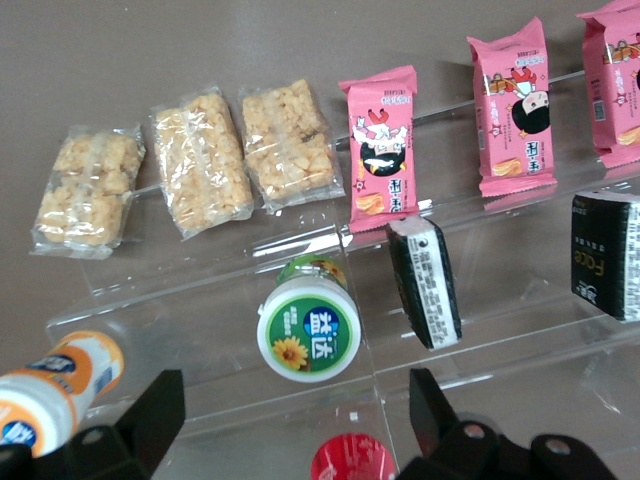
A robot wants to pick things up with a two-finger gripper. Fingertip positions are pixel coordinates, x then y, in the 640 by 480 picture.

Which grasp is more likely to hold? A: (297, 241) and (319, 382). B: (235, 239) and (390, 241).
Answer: A

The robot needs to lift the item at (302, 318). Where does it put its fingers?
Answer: [[245, 308], [374, 319]]

